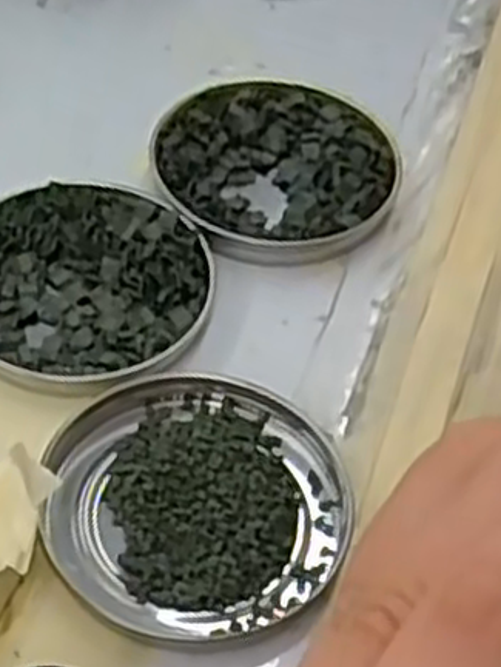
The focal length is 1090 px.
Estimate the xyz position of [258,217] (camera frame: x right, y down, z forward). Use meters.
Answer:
(0.002, -0.036, 0.358)

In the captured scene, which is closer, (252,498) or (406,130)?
(252,498)

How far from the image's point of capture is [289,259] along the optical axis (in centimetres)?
34.7

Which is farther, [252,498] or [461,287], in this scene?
[461,287]

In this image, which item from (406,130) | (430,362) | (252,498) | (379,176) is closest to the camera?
(252,498)

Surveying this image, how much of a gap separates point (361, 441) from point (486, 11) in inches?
8.37

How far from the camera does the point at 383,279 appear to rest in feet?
1.142

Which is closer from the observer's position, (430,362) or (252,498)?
(252,498)

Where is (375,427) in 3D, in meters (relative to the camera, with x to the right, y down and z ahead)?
(0.034, 0.027, 0.308)

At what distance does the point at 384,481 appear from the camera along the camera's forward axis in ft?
0.960

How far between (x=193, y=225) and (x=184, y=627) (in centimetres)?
13.1

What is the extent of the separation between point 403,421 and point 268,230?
8.1 centimetres

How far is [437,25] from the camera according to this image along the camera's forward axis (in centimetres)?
43.9

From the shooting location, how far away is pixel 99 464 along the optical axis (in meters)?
0.293

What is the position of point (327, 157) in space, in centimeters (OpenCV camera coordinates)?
(2.4, -5.6, 37.0)

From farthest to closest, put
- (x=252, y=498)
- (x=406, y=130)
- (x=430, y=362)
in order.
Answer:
(x=406, y=130), (x=430, y=362), (x=252, y=498)

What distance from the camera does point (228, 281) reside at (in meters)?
0.340

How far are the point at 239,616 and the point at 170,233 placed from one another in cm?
12.5

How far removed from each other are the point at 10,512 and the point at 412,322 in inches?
5.71

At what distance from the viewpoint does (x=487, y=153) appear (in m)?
0.385

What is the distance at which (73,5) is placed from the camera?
0.433 metres

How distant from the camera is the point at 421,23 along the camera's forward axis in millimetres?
439

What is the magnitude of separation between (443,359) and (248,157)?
100 mm
